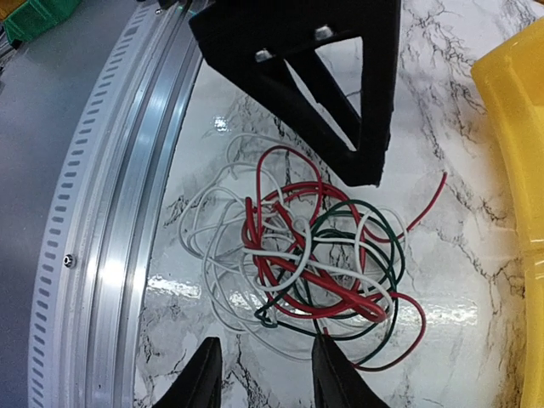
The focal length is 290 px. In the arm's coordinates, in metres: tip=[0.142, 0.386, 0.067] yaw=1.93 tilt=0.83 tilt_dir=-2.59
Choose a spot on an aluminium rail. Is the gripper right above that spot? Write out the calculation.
Aluminium rail: pixel (103, 213)
Spot straight below the gripper: (289, 334)
Offset right in the image ≈ -0.138 m
Offset up in the image ≈ 0.080 m
Image right, in the arm's axes = (cos(yaw), sin(yaw)) = (cos(1.93), sin(1.93)) = (-0.352, 0.936)
Image up, in the arm's axes = (-sin(yaw), cos(yaw)) = (-0.936, -0.352)
Move = offset right × image right + offset up × image up = -0.138 × (-0.352, 0.936) + 0.080 × (-0.936, -0.352) = (-0.026, -0.157) m
New position = tip + move = (0.142, 0.386) + (-0.026, -0.157) = (0.116, 0.229) m
Length of the move = √((-0.026)² + (-0.157)²) = 0.159 m
Lined up (within 0.02 m)? 0.159 ≥ 0.02, so no
